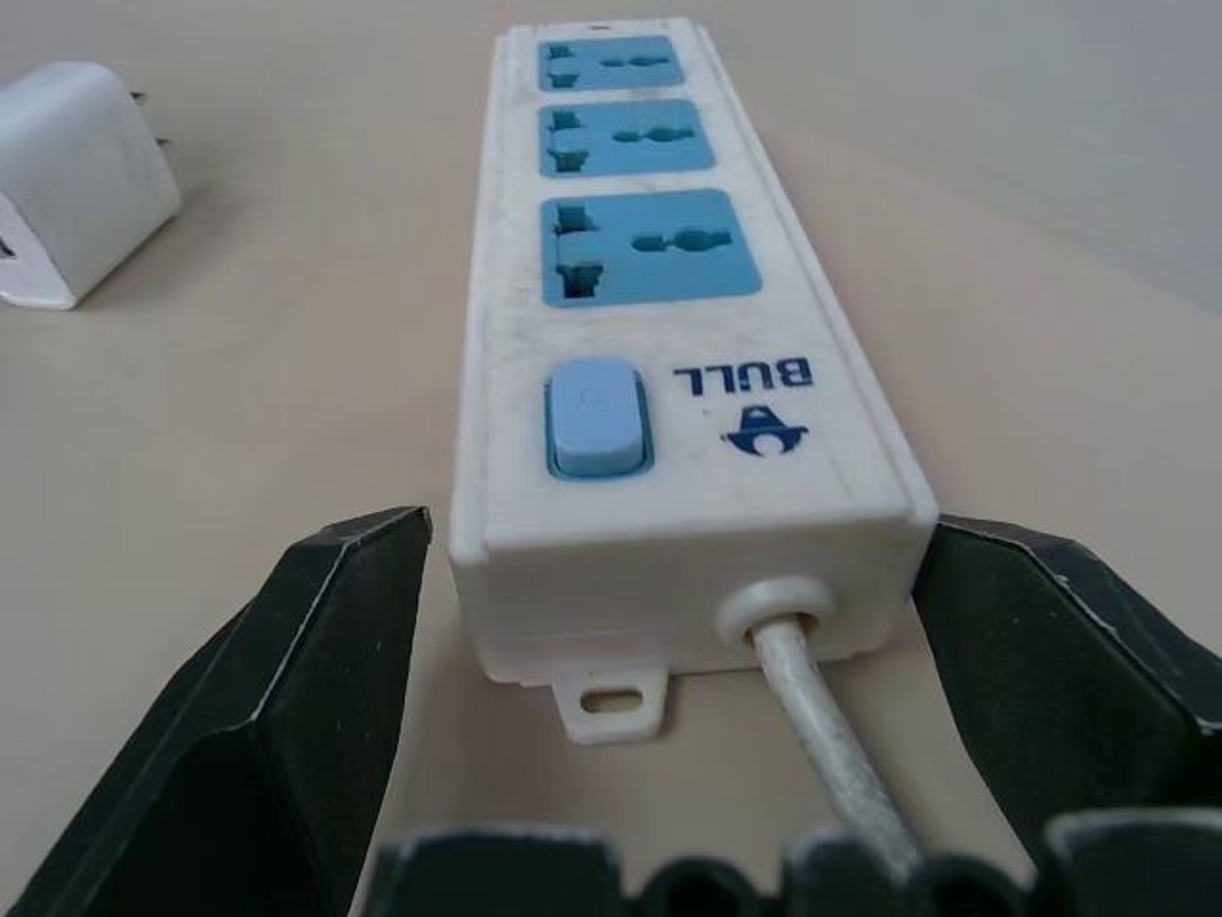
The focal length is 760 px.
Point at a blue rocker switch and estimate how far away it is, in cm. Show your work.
Pixel: (596, 415)
Opposite edges: (547, 418), (646, 418)
Size in pixels = 646 - 547 = 99 px
True size ≈ 1.2 cm
Distance = focal length · true size / size in pixels = 760 · 1.2 / 99 = 9.2 cm
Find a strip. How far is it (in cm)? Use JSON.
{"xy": [659, 316], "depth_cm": 10.6}
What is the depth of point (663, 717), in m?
0.11
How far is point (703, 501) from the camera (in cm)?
8.4
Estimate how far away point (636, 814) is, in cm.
9.8
